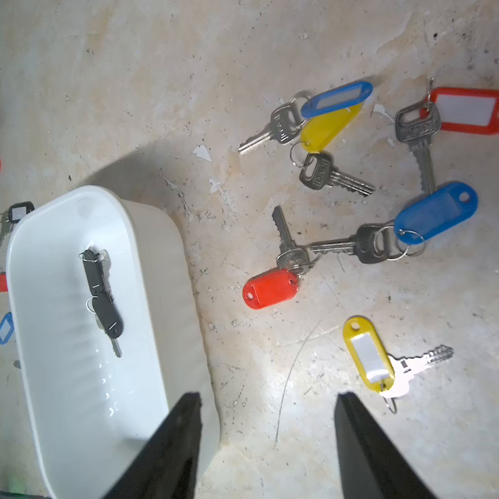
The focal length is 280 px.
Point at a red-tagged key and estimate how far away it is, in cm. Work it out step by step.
Pixel: (268, 289)
Endpoints: (265, 272), (275, 303)
Apparent span = sqrt((275 - 265)^2 + (303 - 272)^2) = 33 px
True span ≈ 2.4 cm
Distance from the camera = focal length * true span / apparent span = 280 * 2.4 / 33 = 20.4 cm
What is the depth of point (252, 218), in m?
0.226
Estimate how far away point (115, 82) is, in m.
0.278
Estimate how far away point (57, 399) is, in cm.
25.8
